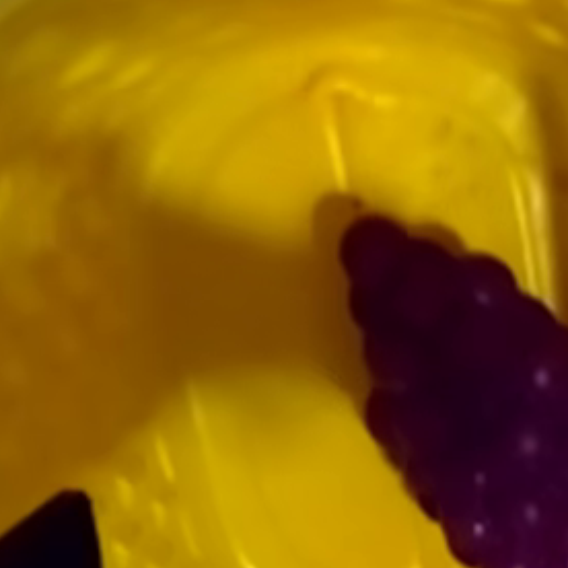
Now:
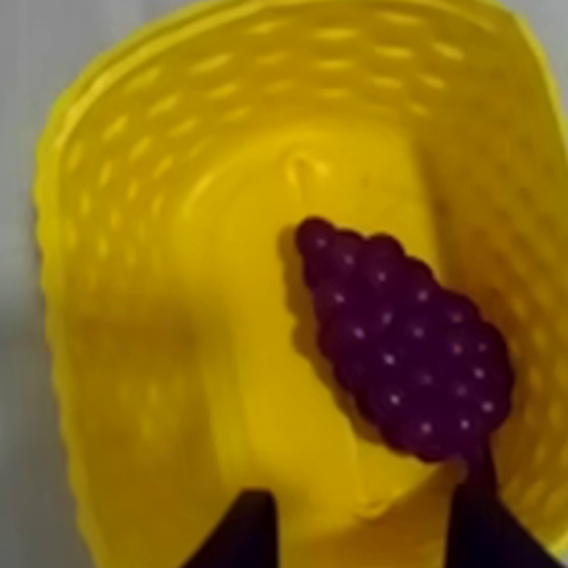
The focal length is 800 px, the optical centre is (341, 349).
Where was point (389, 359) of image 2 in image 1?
[478, 472]
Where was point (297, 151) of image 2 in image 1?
[335, 76]
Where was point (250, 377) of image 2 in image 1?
[264, 417]
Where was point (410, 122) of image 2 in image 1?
[528, 45]
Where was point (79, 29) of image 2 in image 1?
out of view
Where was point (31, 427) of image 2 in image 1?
out of view
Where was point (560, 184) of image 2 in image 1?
out of view
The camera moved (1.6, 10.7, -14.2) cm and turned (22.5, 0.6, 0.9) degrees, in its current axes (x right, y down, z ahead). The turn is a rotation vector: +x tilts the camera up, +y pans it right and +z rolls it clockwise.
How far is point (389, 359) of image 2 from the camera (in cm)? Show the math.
Match in image 1: (478, 472)
Lens distortion: small
Without the rotation = (478, 472) rotated by (-22.5, -0.6, -0.9) degrees = (495, 831)
Disparity in y = 831 - 359 = 472 px
Pixels from centre = 831 - 349 = 482 px
Depth = (focal length × move down - pixels from centre × move ahead) / disparity = (800 × 10.7 - 482 × (-14.2)) / 472 = (8560 - (-6844.4)) / 472 = 15404.4 / 472 = 32.6 cm
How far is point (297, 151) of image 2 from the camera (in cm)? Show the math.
Match in image 1: (335, 76)
Lens distortion: too large to triangulate
Depth by eye ≈ 37.8 cm
